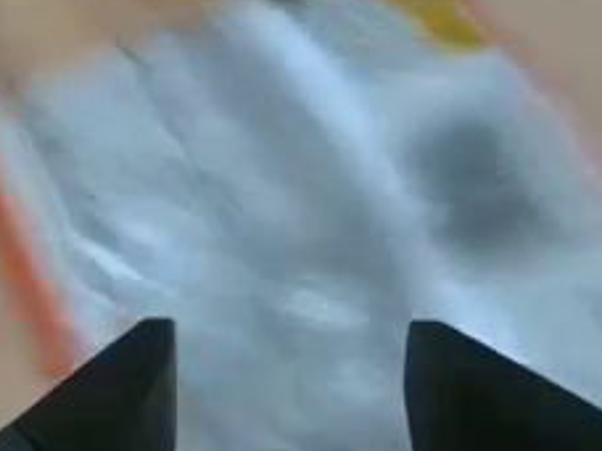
Prompt: The spot at pixel (394, 357) is how far from the camera? Round it.
Response: 15 centimeters

Prompt: The spot at pixel (592, 46) is how far from the camera? Round it.
Response: 21 centimeters

Prompt: The spot at pixel (3, 447) is how far from the camera? Round it.
Response: 7 centimeters

